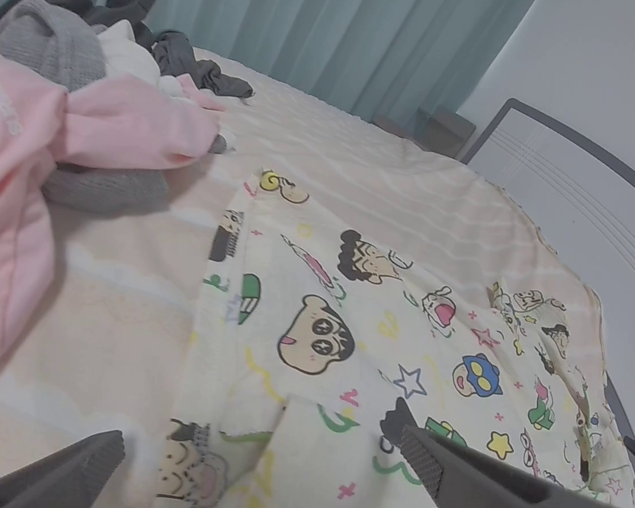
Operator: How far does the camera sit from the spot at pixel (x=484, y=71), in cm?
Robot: About 136.3 centimetres.
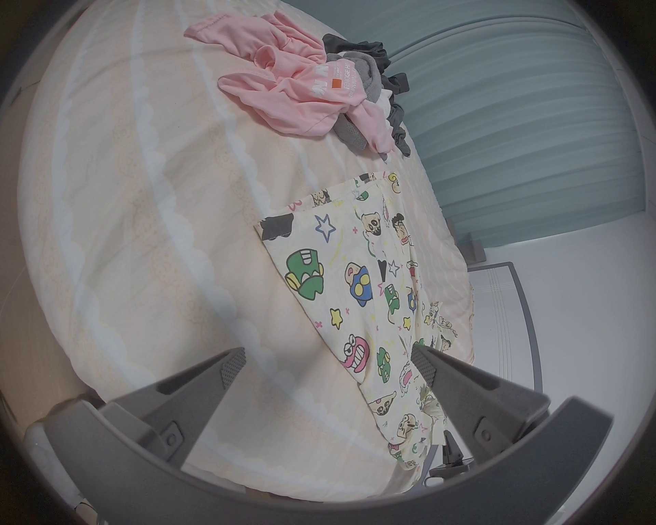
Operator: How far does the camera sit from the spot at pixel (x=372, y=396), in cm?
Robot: About 20.2 centimetres.
